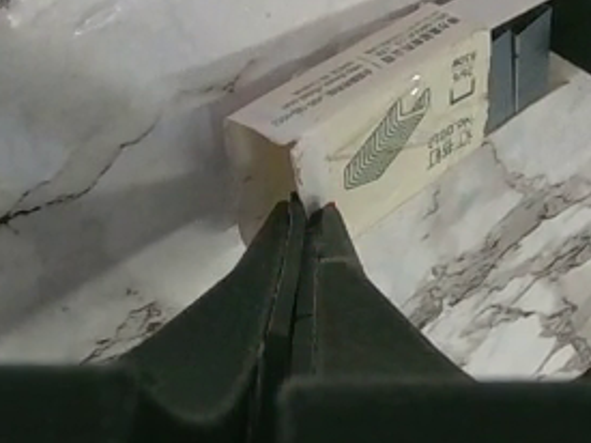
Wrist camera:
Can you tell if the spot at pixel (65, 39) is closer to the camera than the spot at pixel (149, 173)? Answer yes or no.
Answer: yes
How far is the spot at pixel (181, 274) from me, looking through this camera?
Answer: 6.4in
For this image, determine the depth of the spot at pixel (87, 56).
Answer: 5.1in
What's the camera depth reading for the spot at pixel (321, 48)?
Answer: 6.2in
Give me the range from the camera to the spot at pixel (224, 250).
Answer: 6.6in
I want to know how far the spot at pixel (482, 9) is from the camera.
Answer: 6.6in
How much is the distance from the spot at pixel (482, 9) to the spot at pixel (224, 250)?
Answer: 2.8in
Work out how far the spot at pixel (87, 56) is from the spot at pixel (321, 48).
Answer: 1.9in
